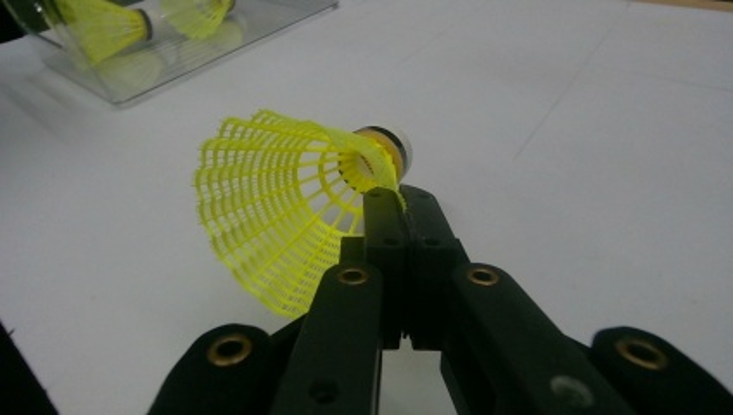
Tell me which of the point at column 471, row 38 and the point at column 405, row 279 sits nearer to the lens.

The point at column 405, row 279, I think.

Tell me which of the point at column 528, row 166 and the point at column 481, row 367 sits nearer to the lens.

The point at column 481, row 367, I think.

Tell me which of the point at column 85, row 18 and the point at column 723, row 189 sits nearer to the lens.

The point at column 723, row 189, I think.

How far is the point at column 346, row 73 from me, looking through this camera? A rough figure will do.

I'd say 0.29 m.

So how far is the point at column 405, row 279 from the point at column 528, row 166? A rough figure will do.

That's roughly 0.14 m.

